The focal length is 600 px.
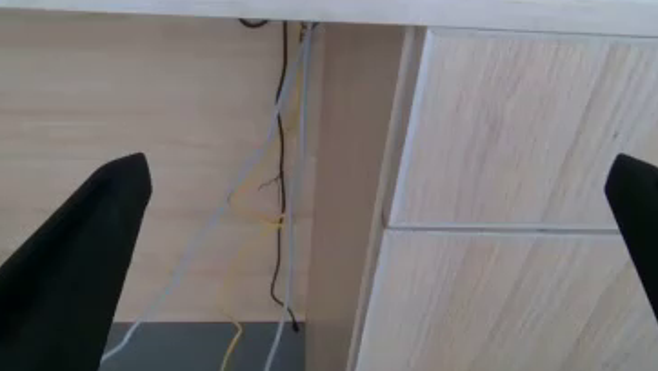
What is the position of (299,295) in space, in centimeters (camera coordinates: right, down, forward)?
(-5.7, 20.8, 114.1)

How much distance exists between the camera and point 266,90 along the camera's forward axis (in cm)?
84.0

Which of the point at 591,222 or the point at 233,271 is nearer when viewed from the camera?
the point at 591,222

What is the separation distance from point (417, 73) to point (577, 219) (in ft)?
0.45

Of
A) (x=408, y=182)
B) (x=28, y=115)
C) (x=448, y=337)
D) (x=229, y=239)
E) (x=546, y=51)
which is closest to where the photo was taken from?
(x=546, y=51)

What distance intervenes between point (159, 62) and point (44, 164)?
270mm

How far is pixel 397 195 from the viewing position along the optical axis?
1.006 ft

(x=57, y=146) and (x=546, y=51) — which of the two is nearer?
(x=546, y=51)

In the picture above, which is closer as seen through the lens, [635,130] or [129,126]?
[635,130]

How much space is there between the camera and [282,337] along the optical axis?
3.850 feet

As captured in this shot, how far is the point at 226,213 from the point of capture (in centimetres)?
100.3

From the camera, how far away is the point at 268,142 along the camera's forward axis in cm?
90.2

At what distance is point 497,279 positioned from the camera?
359 millimetres

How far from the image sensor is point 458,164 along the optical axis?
293mm

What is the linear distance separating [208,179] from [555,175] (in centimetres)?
71.7

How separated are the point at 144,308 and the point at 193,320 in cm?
9.8

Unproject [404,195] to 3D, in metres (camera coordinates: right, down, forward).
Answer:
(0.038, 0.005, 0.307)

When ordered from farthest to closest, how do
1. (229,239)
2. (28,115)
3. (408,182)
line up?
1. (229,239)
2. (28,115)
3. (408,182)

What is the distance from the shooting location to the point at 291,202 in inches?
38.04

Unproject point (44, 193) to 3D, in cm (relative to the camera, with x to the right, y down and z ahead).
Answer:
(-45.3, 1.3, 96.5)

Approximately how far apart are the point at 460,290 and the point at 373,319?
5.9 centimetres

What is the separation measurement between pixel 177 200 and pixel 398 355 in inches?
25.29

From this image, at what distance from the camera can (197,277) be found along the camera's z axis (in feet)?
3.67
